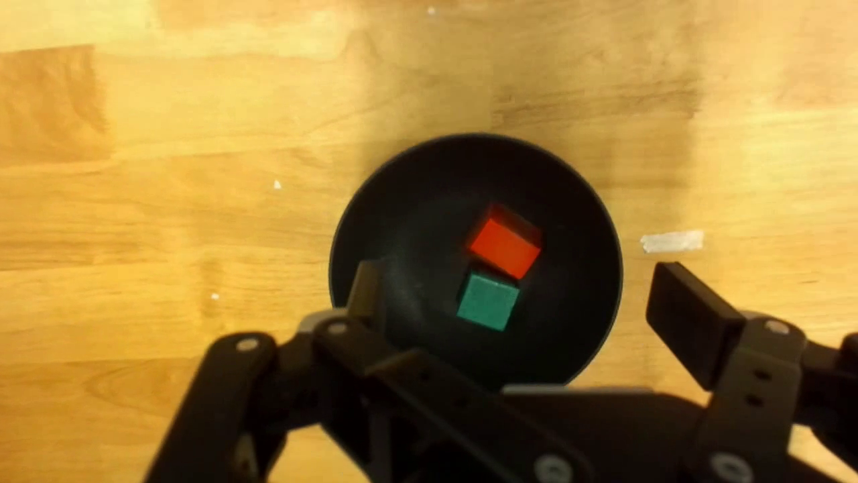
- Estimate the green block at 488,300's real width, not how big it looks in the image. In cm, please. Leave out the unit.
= 3.5
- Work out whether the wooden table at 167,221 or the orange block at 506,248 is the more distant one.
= wooden table
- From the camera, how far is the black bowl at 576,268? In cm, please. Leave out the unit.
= 32.5
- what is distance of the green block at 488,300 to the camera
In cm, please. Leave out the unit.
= 32.9
